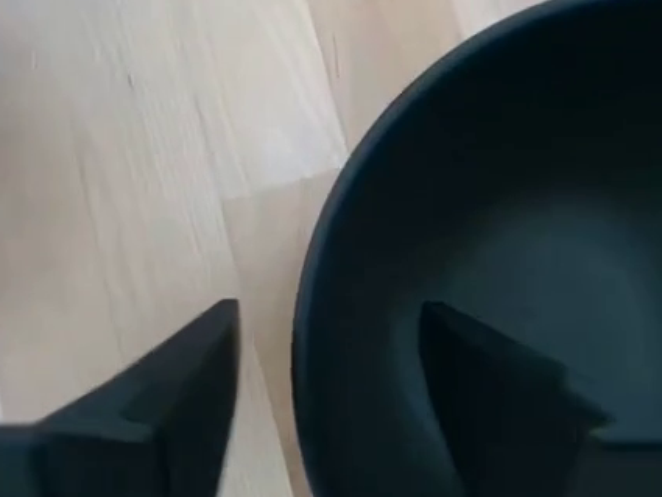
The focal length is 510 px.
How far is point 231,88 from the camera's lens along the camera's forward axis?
0.177 meters

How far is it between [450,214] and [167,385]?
10.3cm

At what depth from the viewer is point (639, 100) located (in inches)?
5.18

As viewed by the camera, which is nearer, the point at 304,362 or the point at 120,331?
the point at 304,362

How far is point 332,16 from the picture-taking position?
0.181m

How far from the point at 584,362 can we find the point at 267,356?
0.100m

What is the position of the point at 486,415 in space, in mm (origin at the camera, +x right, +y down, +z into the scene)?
(24, 26, 80)

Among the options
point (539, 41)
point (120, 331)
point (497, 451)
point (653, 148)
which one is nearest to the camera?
point (497, 451)

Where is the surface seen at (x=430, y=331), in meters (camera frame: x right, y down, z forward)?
(0.021, 0.018, 0.111)

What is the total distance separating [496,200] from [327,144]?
5.9cm

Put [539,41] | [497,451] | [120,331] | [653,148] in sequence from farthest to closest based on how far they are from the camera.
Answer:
[120,331] → [653,148] → [539,41] → [497,451]

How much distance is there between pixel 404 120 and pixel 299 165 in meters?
0.078

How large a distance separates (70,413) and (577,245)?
152 millimetres

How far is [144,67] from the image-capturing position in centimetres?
17.6

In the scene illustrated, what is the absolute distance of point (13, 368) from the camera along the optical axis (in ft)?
0.542

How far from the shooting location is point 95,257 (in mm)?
170

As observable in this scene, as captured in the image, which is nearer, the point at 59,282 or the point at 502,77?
the point at 502,77

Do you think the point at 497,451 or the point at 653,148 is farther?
the point at 653,148

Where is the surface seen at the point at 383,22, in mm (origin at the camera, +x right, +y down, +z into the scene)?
(18, -81, 181)

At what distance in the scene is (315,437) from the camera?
0.098 m

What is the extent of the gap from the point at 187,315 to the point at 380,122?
104mm

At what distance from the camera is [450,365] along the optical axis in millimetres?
91

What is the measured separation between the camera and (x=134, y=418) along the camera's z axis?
0.190 feet
